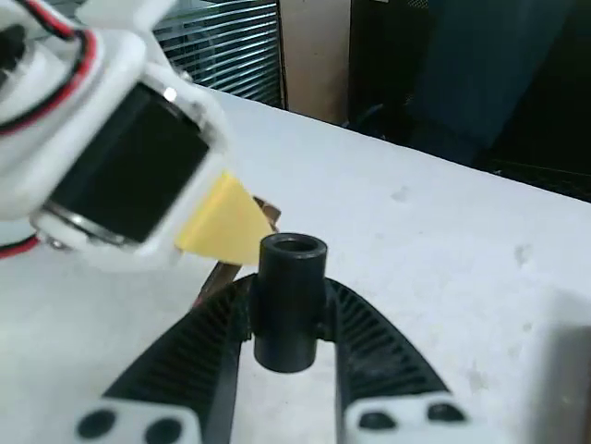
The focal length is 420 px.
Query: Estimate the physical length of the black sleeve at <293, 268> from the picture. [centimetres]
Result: approximately 4.1 cm
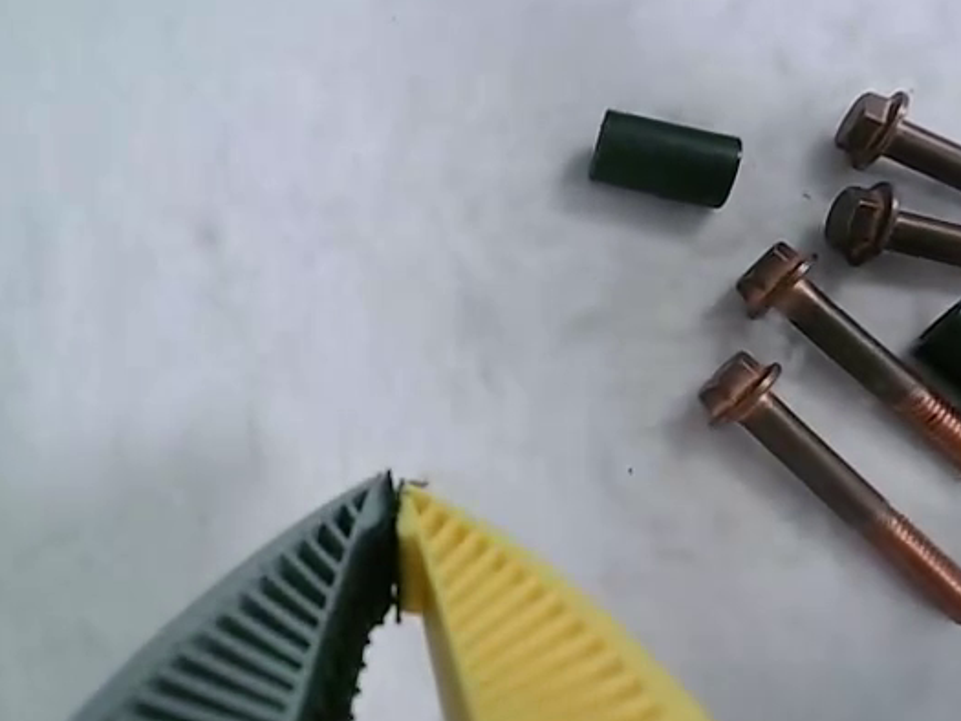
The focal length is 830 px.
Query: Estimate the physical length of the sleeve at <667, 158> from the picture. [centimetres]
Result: approximately 3.1 cm
